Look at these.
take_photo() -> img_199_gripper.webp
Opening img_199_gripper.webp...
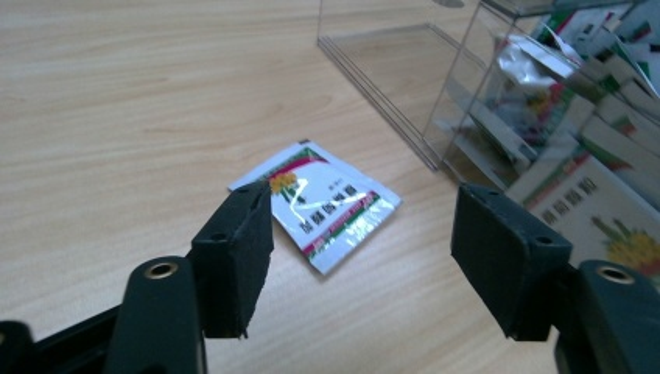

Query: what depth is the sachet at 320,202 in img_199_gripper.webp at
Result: 19.7 centimeters
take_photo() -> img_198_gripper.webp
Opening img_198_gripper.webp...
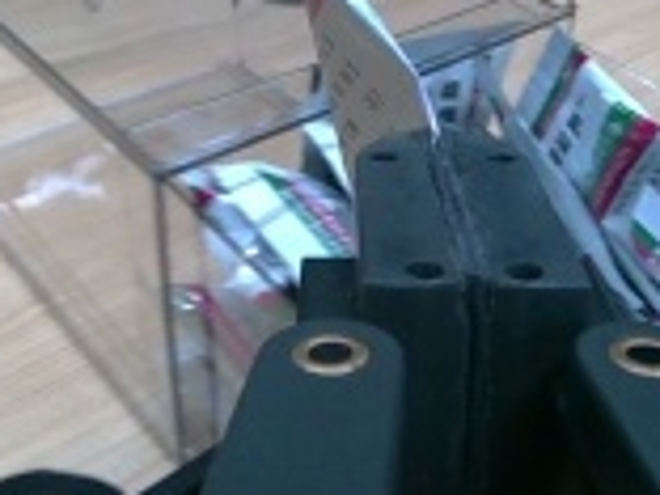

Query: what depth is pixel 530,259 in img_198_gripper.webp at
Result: 8.3 centimeters
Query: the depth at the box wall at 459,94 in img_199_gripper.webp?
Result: 19.9 centimeters
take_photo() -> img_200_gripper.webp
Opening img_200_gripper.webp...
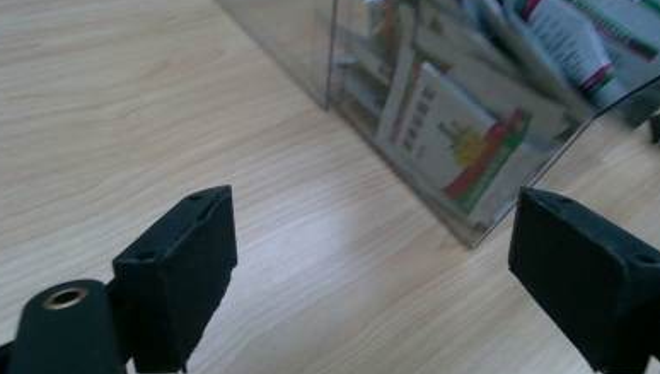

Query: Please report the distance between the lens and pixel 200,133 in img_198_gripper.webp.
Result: 41.0 centimeters
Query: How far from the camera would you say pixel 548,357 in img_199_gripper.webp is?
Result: 16.7 centimeters
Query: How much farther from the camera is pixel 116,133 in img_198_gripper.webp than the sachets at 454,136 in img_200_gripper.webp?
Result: 5.1 centimeters
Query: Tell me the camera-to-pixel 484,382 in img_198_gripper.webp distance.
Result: 8.2 centimeters
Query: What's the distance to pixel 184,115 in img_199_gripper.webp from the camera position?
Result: 24.1 centimeters
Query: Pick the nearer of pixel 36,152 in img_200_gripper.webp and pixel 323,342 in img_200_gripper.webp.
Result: pixel 323,342 in img_200_gripper.webp
